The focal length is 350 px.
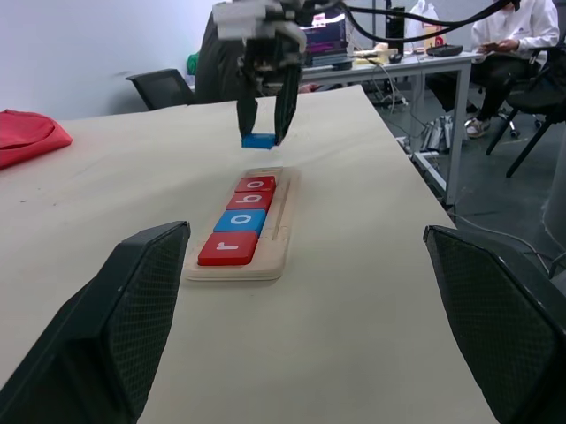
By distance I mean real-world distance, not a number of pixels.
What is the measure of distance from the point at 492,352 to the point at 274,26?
29.7cm

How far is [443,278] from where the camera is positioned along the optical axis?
0.093 m

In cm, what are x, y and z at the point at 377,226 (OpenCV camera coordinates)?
(6.7, 1.1, 25.2)

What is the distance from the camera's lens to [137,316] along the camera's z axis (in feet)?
0.216

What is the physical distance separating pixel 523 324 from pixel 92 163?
0.555 m

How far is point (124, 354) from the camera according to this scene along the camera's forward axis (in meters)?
0.061

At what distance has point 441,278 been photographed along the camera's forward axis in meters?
0.094

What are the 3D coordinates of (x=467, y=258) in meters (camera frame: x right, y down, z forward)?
(0.042, 0.011, 0.080)

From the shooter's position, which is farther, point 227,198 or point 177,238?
point 227,198

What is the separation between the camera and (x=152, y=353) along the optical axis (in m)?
0.073

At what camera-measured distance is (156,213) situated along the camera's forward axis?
32.3 centimetres

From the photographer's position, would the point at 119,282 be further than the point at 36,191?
No

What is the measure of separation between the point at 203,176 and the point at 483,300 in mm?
349

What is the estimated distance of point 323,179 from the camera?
344 millimetres

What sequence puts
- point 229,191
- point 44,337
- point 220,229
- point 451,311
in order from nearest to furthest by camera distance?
point 44,337 → point 451,311 → point 220,229 → point 229,191

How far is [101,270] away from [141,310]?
11mm

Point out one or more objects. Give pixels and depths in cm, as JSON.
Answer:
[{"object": "tray", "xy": [279, 232], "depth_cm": 24.6}, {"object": "blue tile", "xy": [257, 140], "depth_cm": 37.7}]

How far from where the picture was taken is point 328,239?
0.246m
